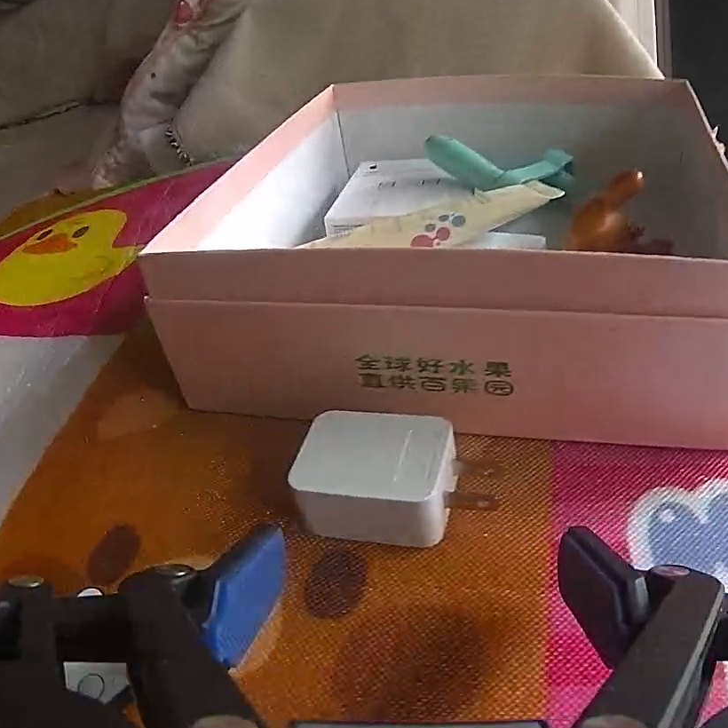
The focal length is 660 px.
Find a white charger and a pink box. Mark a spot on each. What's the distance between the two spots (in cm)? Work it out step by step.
White charger: at (373, 478), depth ~ 18.2 cm
Pink box: at (550, 345), depth ~ 18.7 cm
Difference in the image plane ~ 6.2 cm
Depth difference = 18.7 - 18.2 = 0.5 cm
Straight-line distance = sqrt(difference in the image plane**2 + depth difference**2) = sqrt(6.2**2 + 0.5**2) = 6.2 cm
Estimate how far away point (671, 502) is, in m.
0.186
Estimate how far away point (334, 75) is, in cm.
43.8
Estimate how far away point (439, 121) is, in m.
0.341
